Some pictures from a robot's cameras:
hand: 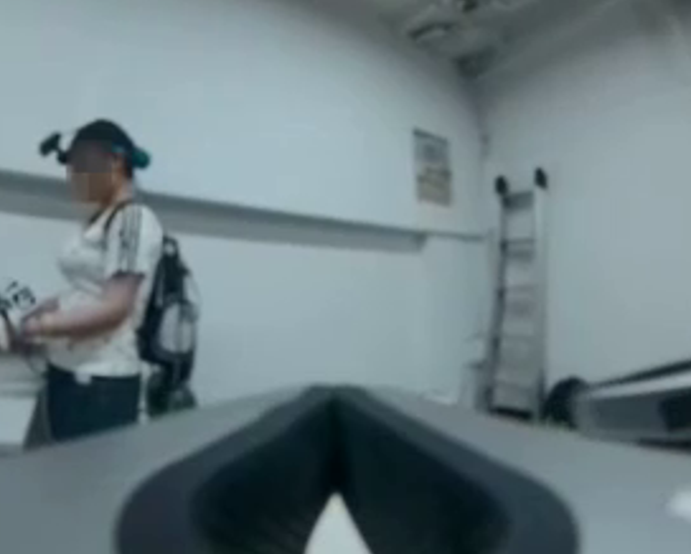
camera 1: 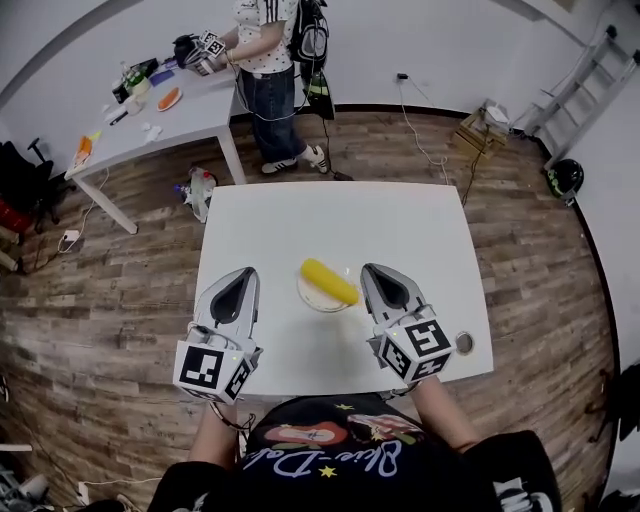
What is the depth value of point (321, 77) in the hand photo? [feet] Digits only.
7.1
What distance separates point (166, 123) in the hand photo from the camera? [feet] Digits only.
5.2
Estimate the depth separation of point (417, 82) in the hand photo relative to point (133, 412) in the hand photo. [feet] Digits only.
5.8
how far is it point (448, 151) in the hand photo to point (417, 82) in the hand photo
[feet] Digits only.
2.0
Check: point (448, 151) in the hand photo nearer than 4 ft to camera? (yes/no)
no
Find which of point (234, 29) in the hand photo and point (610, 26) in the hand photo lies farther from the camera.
point (610, 26) in the hand photo
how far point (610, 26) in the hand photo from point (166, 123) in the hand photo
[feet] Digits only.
10.6
